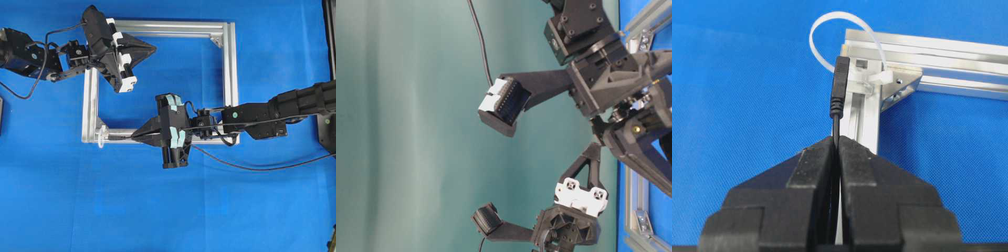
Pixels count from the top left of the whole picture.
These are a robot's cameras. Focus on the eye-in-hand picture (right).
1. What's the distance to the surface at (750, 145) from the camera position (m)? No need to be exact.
0.23 metres, roughly.
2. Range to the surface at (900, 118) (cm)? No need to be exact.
About 24 centimetres from the camera.
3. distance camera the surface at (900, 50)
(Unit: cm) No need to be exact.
Looks like 24 centimetres.
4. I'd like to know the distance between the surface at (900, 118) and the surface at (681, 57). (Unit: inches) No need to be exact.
roughly 7 inches
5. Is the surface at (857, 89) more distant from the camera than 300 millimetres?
nope
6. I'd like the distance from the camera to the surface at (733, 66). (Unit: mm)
Approximately 264 millimetres.
